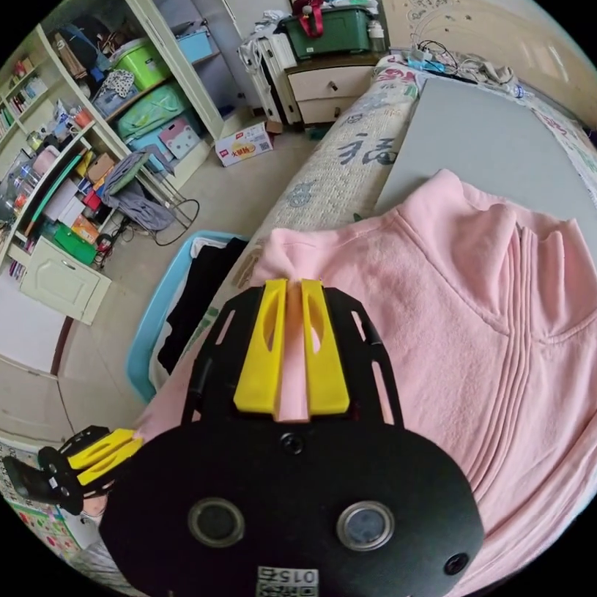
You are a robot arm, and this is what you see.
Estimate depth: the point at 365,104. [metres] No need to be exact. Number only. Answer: 0.41
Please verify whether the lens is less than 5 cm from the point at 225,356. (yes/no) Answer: No.
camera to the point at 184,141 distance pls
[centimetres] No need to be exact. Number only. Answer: 138
